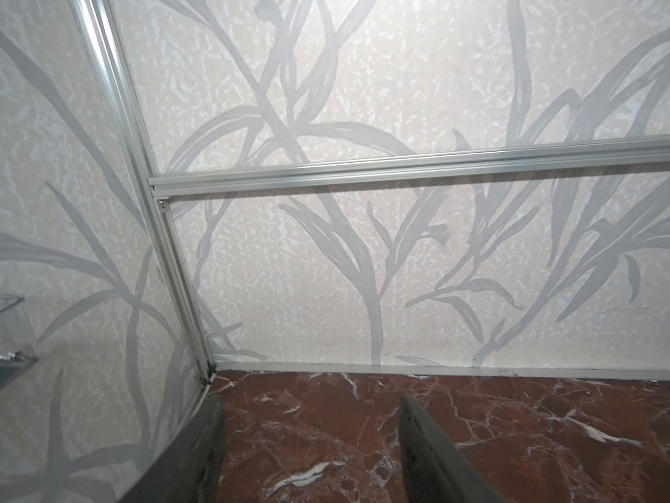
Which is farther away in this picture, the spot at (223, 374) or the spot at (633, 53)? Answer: the spot at (223, 374)
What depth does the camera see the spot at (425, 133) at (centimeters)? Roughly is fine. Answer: roughly 45 cm
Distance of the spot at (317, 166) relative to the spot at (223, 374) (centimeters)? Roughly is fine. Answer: roughly 46 cm
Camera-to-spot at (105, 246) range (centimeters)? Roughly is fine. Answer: roughly 40 cm
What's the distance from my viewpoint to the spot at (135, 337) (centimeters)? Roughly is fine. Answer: roughly 45 cm
